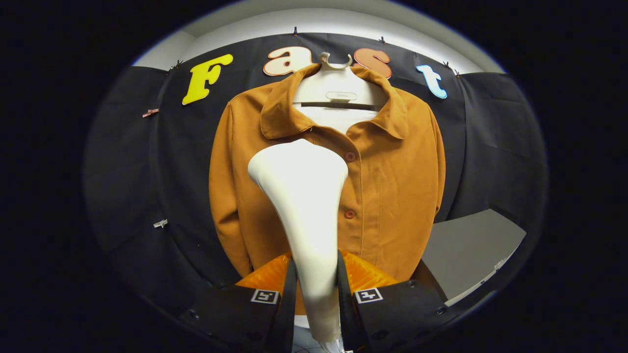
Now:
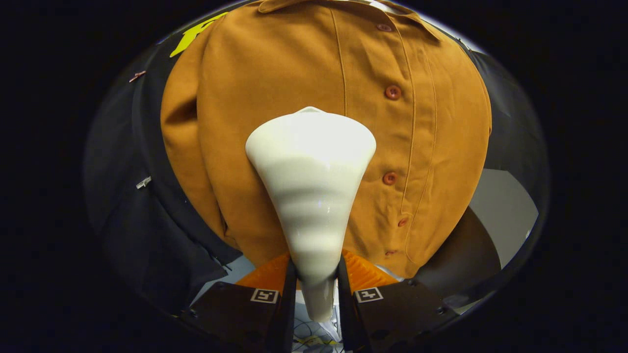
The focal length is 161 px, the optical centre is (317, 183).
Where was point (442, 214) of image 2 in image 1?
[397, 270]
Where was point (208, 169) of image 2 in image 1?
[250, 252]
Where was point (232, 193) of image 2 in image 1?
[263, 264]
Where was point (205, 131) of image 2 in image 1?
[249, 235]
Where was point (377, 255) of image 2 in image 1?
hidden
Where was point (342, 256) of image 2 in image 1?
on the gripper
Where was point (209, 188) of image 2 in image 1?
[247, 258]
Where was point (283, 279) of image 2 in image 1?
on the gripper
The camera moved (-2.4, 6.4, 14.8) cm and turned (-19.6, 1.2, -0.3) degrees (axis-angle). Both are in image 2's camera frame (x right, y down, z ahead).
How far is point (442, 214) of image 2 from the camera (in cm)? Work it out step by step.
Same point in image 1: (397, 270)
Lens distortion: too large to triangulate
Depth by eye ~ 19.0 cm
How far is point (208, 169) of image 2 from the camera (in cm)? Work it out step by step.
Same point in image 1: (250, 252)
Lens distortion: too large to triangulate
Depth by eye ~ 12.1 cm
